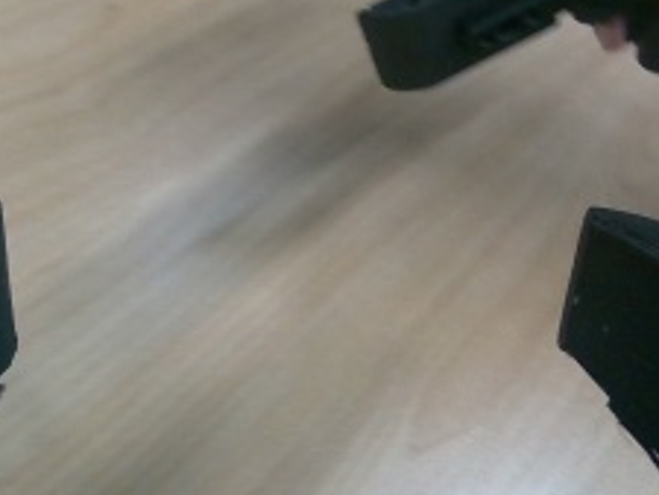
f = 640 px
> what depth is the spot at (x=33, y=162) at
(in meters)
0.226m
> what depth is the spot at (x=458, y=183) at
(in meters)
0.288m
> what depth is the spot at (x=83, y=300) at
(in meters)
0.205m
